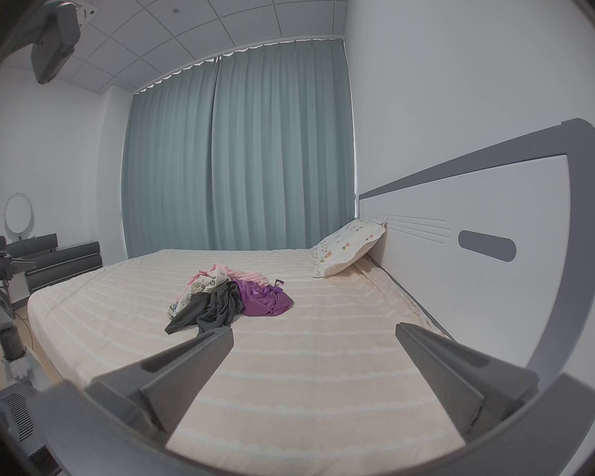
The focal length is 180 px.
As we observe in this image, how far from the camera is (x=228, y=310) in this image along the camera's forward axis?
53.6 centimetres

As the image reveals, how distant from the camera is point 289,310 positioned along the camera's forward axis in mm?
582

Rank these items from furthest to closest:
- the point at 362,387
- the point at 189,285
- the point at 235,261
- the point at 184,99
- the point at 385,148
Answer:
1. the point at 184,99
2. the point at 235,261
3. the point at 385,148
4. the point at 189,285
5. the point at 362,387

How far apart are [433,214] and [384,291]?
1.173 ft

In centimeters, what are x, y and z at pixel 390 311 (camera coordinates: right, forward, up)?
(30.3, 51.6, -24.1)

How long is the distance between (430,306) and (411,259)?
0.619 feet

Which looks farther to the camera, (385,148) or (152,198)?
(152,198)

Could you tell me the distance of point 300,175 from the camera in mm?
1773

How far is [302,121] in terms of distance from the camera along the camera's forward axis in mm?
1682

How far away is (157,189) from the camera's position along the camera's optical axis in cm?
199.8

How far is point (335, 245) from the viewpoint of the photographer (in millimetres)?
988

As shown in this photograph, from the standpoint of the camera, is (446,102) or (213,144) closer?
(446,102)

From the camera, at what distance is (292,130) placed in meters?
1.71

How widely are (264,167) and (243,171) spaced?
0.24 m

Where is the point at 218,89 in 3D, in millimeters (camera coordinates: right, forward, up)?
(-996, 1715, 1816)

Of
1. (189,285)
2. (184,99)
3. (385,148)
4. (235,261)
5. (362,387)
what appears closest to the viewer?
(362,387)

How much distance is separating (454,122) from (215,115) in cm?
231.8

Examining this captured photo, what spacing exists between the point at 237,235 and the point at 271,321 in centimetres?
156.7

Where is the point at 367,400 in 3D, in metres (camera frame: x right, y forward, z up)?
(0.120, 0.236, -0.292)

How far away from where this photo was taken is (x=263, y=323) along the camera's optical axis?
1.672 ft

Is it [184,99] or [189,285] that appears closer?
[189,285]

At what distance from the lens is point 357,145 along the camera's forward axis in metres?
1.47

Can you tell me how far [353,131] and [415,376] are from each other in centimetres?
193.8
